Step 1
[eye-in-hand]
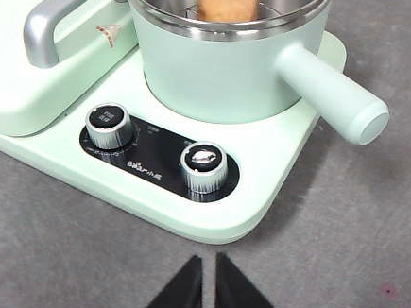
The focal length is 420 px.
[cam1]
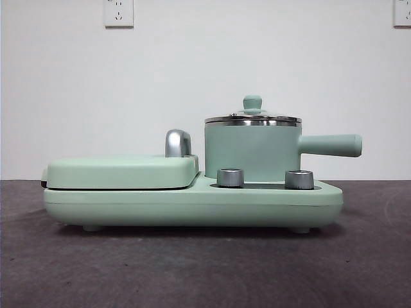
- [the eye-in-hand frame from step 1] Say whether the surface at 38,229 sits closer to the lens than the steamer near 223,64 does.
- No
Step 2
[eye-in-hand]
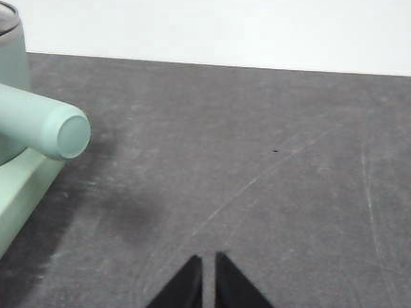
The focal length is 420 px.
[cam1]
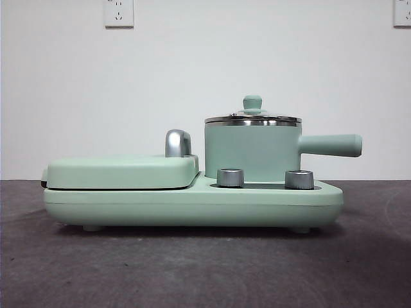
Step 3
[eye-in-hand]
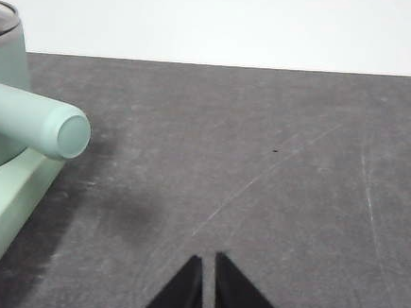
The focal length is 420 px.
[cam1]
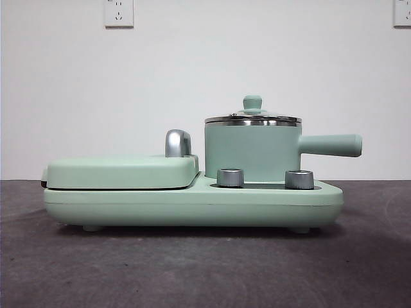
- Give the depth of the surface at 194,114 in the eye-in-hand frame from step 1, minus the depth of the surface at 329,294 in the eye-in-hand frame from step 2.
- 0.062 metres
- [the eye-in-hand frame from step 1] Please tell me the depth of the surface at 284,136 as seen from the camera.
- 0.339 metres
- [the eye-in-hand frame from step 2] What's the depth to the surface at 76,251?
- 0.310 metres
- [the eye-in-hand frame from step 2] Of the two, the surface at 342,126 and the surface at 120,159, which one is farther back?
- The surface at 342,126
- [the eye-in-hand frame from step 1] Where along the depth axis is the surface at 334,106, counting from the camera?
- 0.276 metres
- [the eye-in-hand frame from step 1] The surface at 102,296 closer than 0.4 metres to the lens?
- Yes
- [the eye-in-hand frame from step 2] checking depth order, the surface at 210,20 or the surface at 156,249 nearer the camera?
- The surface at 156,249
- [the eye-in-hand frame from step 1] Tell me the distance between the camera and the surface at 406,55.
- 0.489 metres
